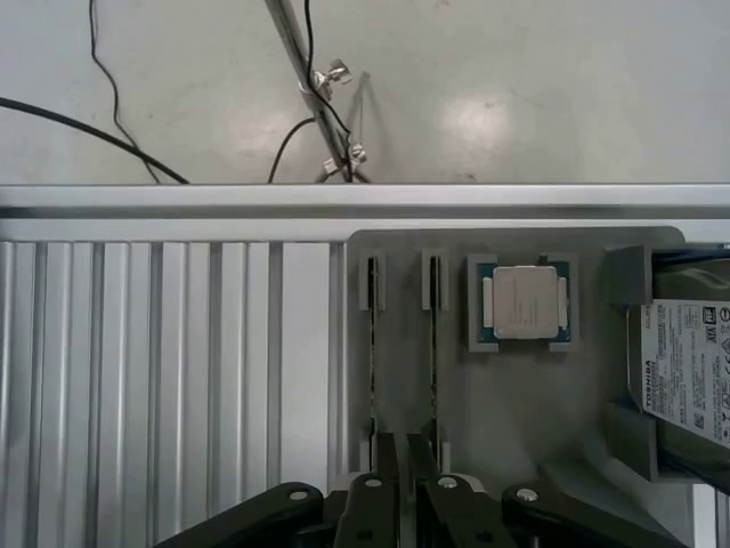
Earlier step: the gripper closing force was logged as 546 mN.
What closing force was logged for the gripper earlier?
The logged gripper closing force was 546 mN.
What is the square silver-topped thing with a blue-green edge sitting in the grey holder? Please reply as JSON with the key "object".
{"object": "computer processor"}
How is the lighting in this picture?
Fairly even, with floor reflections
Pick the farther one: the spot at pixel <139, 90> or the spot at pixel <575, 341>. Format: JSON
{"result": "spot at pixel <139, 90>"}
camera to the processor at pixel <522, 301> distance pls
In cm, please. Format: JSON
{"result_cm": 26.2}
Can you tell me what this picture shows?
A black gripper reaches over a grey holder with computer parts, including two upright memory sticks, a processor and a hard drive, on a ribbed metal surface.
Going by depth from the camera, is the ribbed metal tabletop at pixel <170, 365> the nearer one relative to the hard drive at pixel <690, 370>? Format: JSON
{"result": false}
Which is further off, the grey holder tray at pixel <400, 263> or the spot at pixel <642, 277>? Format: JSON
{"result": "grey holder tray at pixel <400, 263>"}
